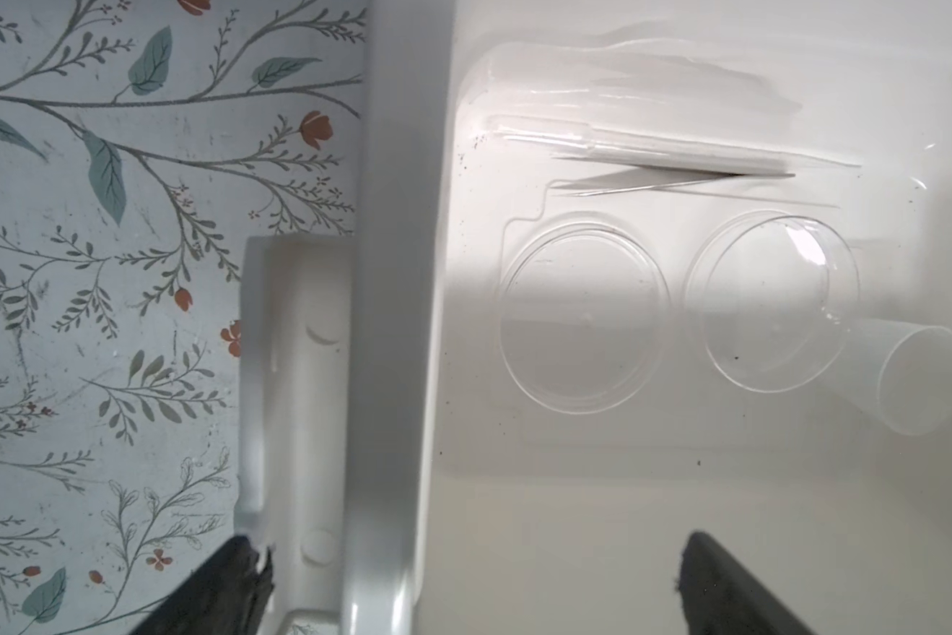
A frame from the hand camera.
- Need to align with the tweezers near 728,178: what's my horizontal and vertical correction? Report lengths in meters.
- Right by 0.129 m, up by 0.026 m.
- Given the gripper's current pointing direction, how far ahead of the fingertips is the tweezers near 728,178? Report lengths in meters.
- 0.169 m.
